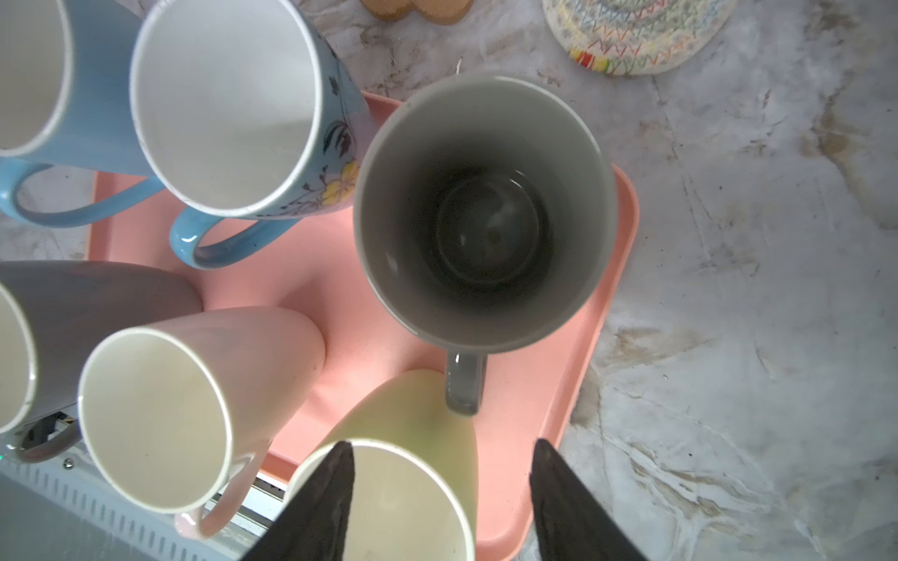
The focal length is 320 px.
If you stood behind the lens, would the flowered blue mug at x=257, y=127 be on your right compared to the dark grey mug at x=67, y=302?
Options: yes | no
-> yes
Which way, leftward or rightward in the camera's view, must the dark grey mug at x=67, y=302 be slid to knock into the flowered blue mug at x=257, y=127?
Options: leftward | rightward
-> rightward
